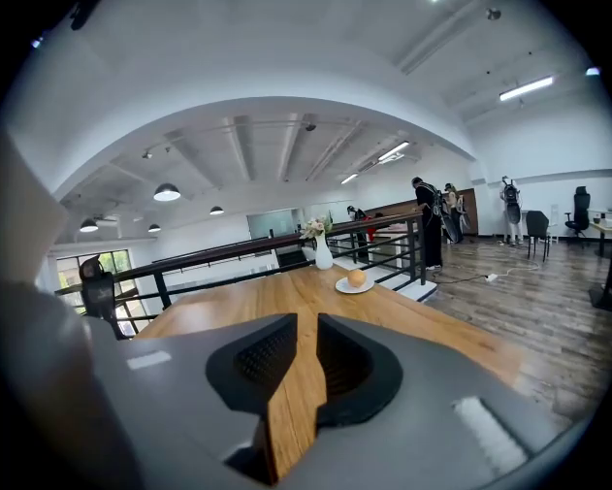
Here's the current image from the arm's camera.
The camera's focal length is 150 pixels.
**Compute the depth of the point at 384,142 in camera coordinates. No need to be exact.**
384 cm

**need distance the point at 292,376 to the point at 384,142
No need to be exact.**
570 cm

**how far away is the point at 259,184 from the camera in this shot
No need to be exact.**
661 cm

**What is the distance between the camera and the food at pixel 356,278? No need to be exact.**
55 cm

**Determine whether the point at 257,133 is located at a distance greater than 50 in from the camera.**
yes

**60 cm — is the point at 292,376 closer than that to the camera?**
yes

